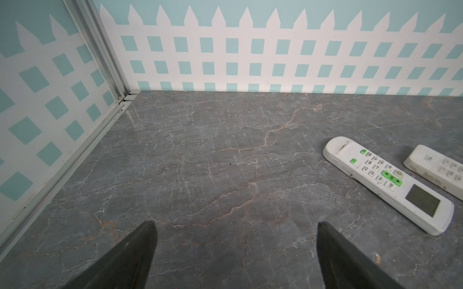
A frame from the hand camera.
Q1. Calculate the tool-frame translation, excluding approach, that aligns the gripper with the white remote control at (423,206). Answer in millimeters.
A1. Right: 226 millimeters, down: 65 millimeters

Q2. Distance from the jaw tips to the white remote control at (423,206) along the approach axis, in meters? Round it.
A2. 0.07 meters

